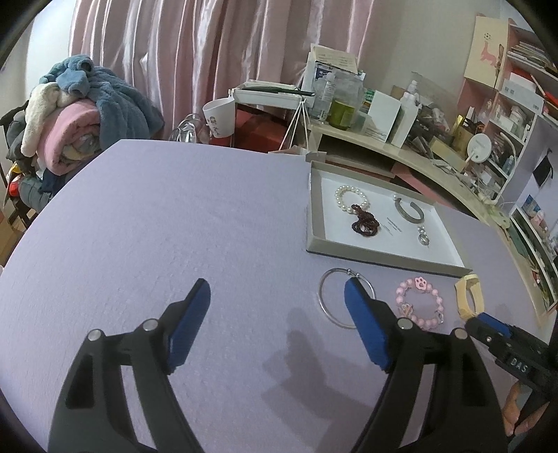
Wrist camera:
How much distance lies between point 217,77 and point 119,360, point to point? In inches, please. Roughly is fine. roughly 40 inches
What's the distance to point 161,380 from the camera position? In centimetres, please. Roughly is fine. Maybe 4 centimetres.
